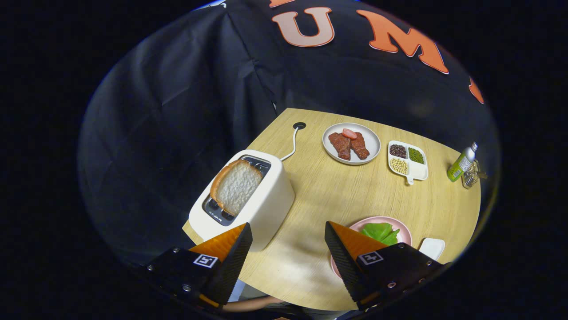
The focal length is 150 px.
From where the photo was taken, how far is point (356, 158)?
427mm

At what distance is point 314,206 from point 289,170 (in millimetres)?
156

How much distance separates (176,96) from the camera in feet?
1.648

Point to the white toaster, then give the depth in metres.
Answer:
[266,200], 0.231 metres

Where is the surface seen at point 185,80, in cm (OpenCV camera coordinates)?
(-50.5, -47.4, 50.2)

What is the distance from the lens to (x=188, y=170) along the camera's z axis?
68.4cm

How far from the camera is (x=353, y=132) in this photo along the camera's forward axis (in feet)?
1.571

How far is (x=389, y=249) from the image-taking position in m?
0.056

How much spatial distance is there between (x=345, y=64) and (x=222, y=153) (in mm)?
913

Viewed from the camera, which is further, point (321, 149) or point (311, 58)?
point (311, 58)

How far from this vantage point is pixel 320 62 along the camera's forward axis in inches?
21.21

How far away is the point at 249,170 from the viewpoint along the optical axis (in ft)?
0.767

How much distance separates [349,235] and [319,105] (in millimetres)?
862

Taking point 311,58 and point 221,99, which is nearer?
point 311,58

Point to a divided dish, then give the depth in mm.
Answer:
[408, 161], 347 mm

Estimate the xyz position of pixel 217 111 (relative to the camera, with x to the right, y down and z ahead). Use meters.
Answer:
(-0.402, -0.339, 0.779)

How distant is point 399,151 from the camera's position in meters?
0.388

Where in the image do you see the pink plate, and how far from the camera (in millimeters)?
(401, 226), 217 millimeters

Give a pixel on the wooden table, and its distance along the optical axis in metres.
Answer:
[319, 204], 0.355 metres

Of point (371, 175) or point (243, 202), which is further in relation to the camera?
point (371, 175)

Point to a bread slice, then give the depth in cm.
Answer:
(237, 186), 21.9 cm

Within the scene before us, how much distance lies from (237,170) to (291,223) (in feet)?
0.717
